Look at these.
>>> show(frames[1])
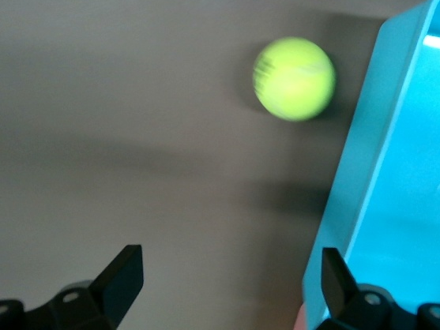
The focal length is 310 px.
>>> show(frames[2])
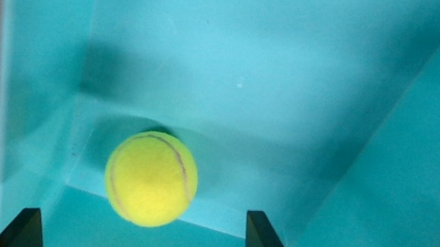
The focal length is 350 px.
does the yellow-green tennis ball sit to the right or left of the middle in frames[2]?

Left

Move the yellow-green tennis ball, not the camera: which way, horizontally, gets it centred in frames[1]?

Left

